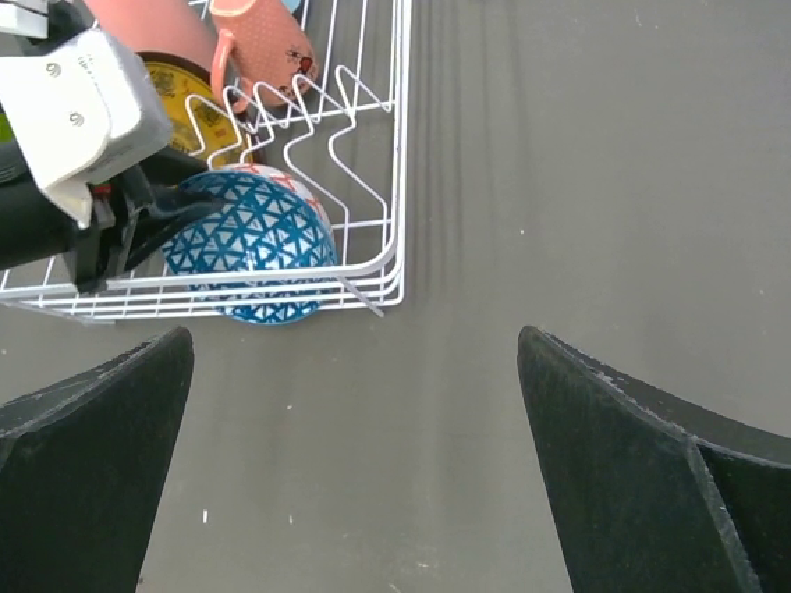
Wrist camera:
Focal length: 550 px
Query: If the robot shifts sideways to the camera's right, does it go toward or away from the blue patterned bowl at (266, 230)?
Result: away from
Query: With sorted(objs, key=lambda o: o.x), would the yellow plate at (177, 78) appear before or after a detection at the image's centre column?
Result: before
